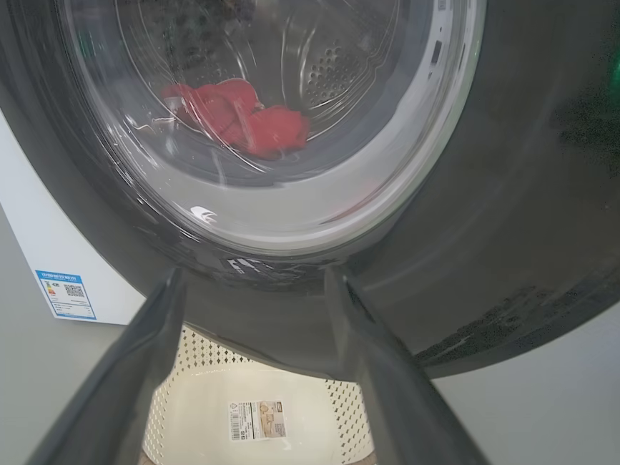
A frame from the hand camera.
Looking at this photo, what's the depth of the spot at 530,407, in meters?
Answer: about 0.580 meters
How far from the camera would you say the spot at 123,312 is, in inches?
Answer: about 19.9 inches
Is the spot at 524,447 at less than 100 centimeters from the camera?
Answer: yes
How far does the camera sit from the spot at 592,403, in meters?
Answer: about 0.607 meters
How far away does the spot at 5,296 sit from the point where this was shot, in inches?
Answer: about 20.4 inches
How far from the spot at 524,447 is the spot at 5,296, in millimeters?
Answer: about 840 millimeters
